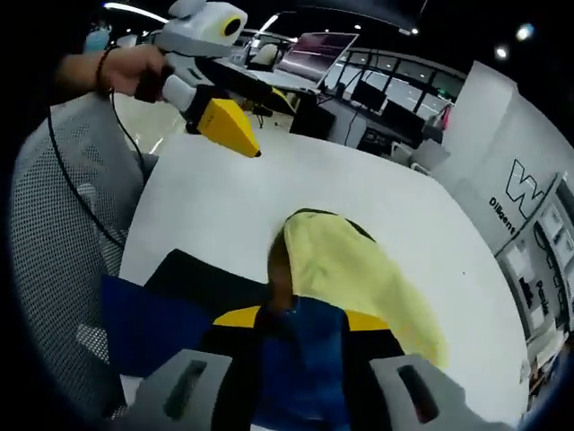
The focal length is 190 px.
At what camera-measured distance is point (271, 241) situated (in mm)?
207

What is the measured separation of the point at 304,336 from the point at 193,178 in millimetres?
243

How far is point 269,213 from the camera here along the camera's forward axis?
236 millimetres

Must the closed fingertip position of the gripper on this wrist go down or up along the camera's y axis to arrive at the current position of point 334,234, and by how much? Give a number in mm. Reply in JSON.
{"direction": "up", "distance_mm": 45}

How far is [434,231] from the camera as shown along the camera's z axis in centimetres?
37.6

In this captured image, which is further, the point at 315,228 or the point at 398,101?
the point at 398,101

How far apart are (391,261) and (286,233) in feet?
0.377

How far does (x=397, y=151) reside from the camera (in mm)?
1886

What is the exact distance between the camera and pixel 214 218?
0.660ft

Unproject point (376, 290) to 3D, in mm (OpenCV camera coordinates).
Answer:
(78, 66, 170)

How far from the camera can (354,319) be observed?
0.290ft

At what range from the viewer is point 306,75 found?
45.5 cm

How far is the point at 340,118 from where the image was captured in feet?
6.671

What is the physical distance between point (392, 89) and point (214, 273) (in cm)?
441.0

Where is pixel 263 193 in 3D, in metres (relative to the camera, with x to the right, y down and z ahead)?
(-0.048, -0.043, 0.259)

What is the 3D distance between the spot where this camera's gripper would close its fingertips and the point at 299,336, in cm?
3.9

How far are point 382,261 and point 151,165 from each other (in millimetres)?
352

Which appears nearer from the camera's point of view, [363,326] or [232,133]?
[363,326]

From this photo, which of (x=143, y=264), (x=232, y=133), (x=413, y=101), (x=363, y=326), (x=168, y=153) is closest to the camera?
(x=363, y=326)

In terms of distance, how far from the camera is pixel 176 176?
22.7 cm

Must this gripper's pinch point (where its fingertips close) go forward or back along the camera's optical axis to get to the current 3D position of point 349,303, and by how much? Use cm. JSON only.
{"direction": "forward", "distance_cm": 3.5}

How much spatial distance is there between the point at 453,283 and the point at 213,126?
0.438 meters

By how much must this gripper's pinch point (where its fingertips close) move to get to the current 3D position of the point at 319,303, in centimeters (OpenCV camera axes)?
(0.8, 1.4, 3.0)

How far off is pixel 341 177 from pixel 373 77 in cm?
465.5

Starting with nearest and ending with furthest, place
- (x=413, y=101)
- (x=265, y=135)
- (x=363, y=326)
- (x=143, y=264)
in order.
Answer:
1. (x=363, y=326)
2. (x=143, y=264)
3. (x=265, y=135)
4. (x=413, y=101)

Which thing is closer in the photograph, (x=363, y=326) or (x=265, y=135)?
(x=363, y=326)

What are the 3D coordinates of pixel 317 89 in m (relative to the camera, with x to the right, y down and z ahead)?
(0.056, -0.394, 0.447)
